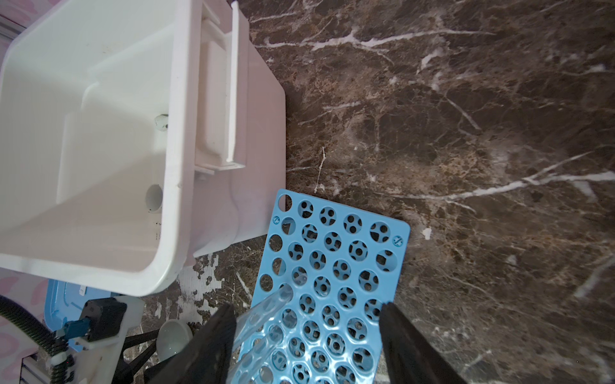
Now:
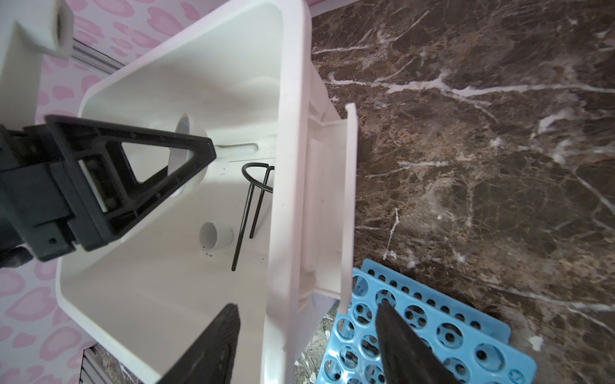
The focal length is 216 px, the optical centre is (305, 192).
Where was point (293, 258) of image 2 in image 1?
[188, 119]
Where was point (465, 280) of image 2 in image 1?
[376, 195]
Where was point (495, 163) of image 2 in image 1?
[393, 97]
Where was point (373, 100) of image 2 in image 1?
[301, 58]
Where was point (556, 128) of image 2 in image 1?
[432, 64]
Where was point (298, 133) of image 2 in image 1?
[190, 22]
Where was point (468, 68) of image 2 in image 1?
[372, 23]
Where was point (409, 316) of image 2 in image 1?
[323, 220]
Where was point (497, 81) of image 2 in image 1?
[392, 32]
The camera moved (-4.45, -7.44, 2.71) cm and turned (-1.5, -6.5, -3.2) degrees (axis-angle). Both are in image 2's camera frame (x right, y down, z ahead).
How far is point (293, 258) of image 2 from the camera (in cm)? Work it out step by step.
In image 1: (188, 119)
Lens distortion: small
Without the rotation = (188, 119) rotated by (1.5, 6.5, 3.2) degrees = (221, 111)
Parallax in y = 111 − 258 = -147 px
Pixels from centre = 111 − 192 = -81 px
Depth = (focal length × move down − pixels from centre × move ahead) / parallax = (216 × (-7.44) − (-81) × 2.71) / (-147) = (-1607.04 − (-219.51)) / (-147) = -1387.53 / (-147) = 9.4 cm
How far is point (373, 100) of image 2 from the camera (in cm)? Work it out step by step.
In image 1: (301, 58)
Lens distortion: small, but non-square pixels can throw off triangulation
Depth ≈ 26.0 cm
